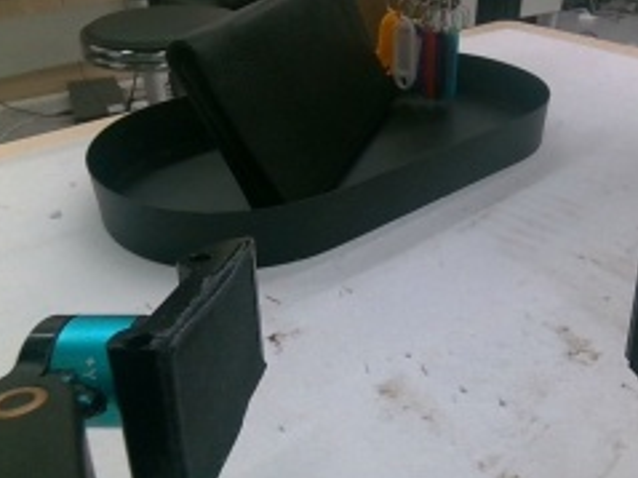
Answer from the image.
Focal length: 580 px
I'm trying to figure out if pixel 513,337 or pixel 84,257 is closer to the camera. Which?
Pixel 513,337
Quick one: depth of pixel 150,239?
26.5 cm
As seen in the photo, which lies farther from the camera: pixel 612,383 or pixel 604,70?
Pixel 604,70
Depth of pixel 351,180 from the viewer?
33.1 cm
what's the real distance pixel 193,156 to pixel 84,257
10.8 cm
So is pixel 193,156 further from the camera than 80 cm, would you say?
No
